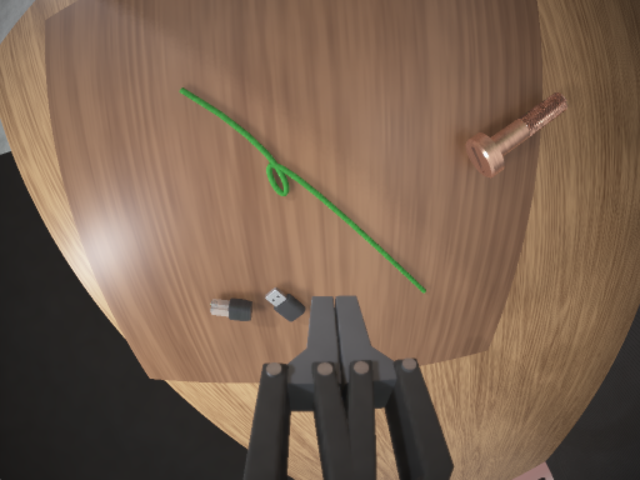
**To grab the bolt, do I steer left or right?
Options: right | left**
right

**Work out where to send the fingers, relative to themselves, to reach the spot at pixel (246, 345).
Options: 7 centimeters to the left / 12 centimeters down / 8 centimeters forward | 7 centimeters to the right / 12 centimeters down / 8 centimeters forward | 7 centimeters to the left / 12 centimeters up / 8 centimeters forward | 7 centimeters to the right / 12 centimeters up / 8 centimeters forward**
7 centimeters to the left / 12 centimeters down / 8 centimeters forward

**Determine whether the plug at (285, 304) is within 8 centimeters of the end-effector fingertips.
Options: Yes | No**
No

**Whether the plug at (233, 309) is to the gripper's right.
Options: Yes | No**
No

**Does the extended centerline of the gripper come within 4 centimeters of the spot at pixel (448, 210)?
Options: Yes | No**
No

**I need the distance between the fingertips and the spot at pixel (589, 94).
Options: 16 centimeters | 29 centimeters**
29 centimeters

